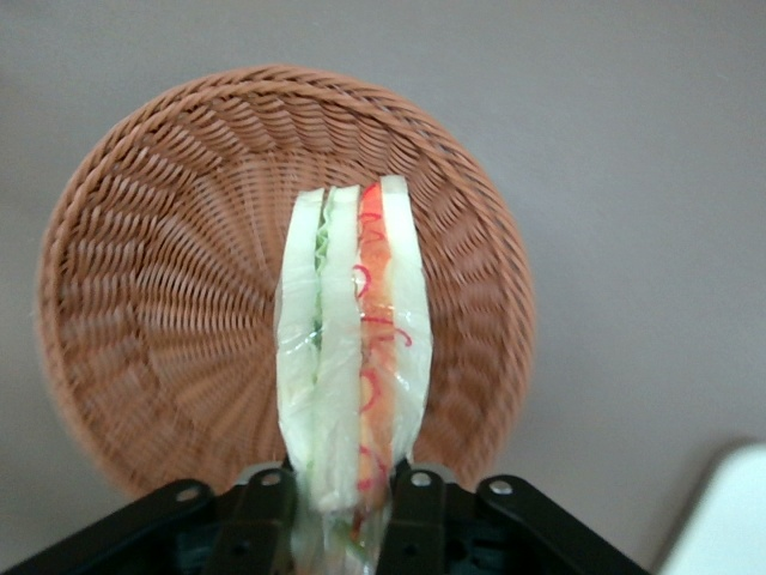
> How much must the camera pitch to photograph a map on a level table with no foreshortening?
7 degrees
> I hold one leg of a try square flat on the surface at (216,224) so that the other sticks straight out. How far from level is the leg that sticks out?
87 degrees
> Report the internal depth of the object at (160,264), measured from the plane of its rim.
5 centimetres
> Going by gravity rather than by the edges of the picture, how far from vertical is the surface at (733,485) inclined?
87 degrees
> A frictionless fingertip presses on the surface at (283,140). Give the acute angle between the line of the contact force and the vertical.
63 degrees
